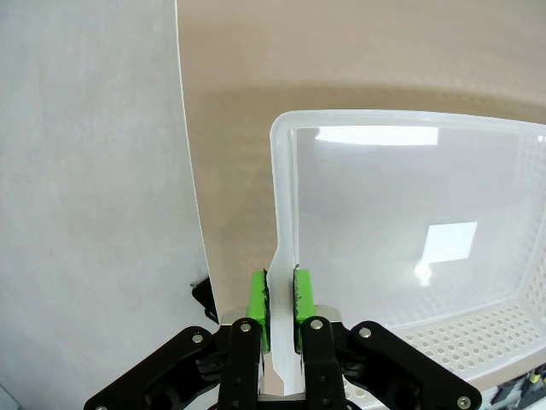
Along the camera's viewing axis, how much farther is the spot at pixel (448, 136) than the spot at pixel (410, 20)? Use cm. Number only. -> 3.3
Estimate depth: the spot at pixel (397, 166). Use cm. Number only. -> 20.0
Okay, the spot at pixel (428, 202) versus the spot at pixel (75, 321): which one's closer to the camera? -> spot at pixel (428, 202)
